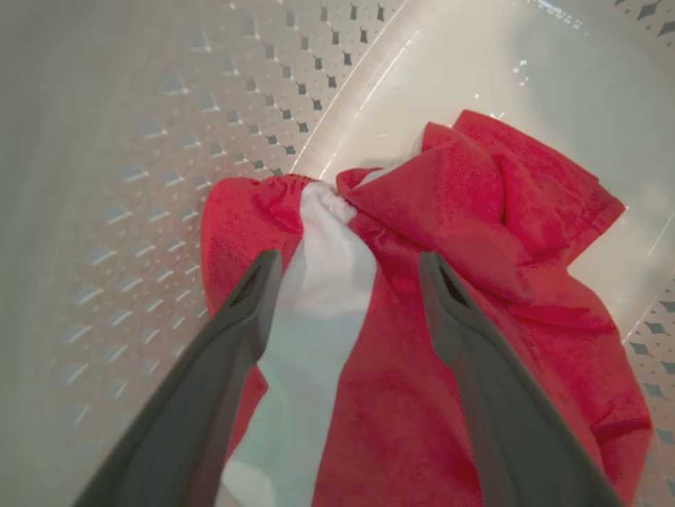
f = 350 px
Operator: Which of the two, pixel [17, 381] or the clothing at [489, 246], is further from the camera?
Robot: the clothing at [489, 246]
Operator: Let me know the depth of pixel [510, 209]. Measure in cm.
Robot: 15.2 centimeters
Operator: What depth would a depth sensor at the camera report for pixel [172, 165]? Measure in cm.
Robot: 9.7 centimeters
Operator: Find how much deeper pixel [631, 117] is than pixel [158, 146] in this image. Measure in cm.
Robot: 7.4 centimeters
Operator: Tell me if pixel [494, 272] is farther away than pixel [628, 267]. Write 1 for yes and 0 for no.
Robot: 0
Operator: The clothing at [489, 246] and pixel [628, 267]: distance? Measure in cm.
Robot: 9.8 centimeters
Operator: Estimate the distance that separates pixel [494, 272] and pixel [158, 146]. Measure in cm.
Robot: 12.8 centimeters
